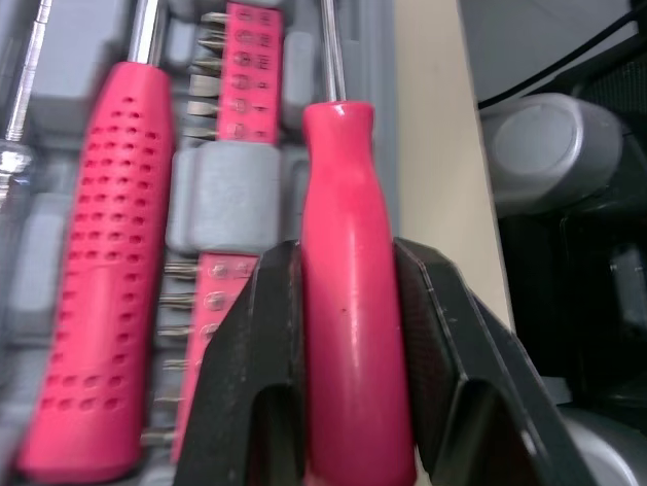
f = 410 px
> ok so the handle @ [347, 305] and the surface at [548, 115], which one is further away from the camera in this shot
surface at [548, 115]
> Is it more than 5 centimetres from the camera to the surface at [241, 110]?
yes
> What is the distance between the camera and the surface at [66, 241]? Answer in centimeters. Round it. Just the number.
10
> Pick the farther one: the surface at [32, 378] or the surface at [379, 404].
surface at [32, 378]
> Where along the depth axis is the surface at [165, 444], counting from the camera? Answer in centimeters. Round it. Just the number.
9
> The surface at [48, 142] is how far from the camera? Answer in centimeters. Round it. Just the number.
11
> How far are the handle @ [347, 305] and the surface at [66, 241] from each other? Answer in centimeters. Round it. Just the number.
8
